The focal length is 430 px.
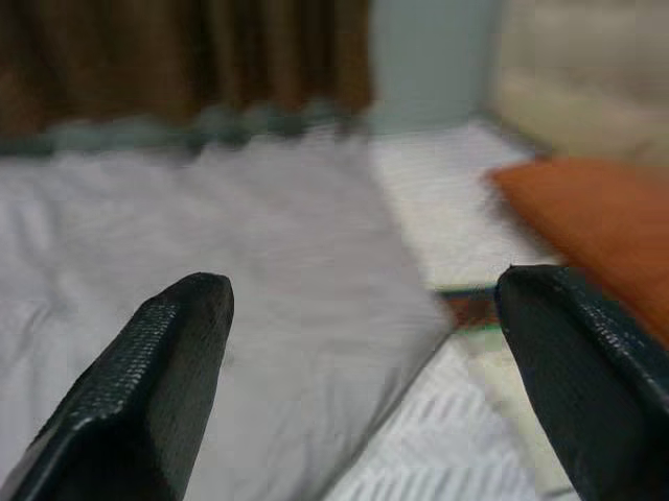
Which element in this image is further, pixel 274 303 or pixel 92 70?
pixel 92 70

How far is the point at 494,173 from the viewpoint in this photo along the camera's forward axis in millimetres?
726

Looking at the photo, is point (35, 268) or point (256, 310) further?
point (35, 268)

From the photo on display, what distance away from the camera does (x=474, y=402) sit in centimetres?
44.1

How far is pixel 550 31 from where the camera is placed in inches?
34.50

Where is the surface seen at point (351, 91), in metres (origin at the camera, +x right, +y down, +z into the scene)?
(0.030, -0.368, 0.983)

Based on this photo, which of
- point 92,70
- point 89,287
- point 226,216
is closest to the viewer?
point 89,287

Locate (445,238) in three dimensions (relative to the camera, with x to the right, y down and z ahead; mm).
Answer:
(177, -18, 704)

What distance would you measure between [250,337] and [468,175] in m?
0.595

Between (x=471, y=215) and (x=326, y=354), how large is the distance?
418mm

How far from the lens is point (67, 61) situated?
90.7 centimetres

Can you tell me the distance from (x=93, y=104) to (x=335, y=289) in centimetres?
78.1

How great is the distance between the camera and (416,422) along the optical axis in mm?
429

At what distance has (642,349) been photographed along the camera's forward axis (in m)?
0.062

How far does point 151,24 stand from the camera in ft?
2.705

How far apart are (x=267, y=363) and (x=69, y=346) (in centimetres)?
25.6

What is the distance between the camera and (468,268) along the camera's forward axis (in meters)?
0.625

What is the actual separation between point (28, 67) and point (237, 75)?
0.456 metres

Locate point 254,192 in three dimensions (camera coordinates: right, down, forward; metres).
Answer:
(-0.168, -0.113, 0.844)

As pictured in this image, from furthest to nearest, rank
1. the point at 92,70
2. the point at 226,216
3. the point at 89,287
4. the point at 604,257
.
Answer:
the point at 92,70 > the point at 226,216 > the point at 89,287 > the point at 604,257

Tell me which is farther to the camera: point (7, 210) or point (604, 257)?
point (7, 210)

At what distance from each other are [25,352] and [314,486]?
39.3 centimetres

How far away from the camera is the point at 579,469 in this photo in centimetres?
7.1
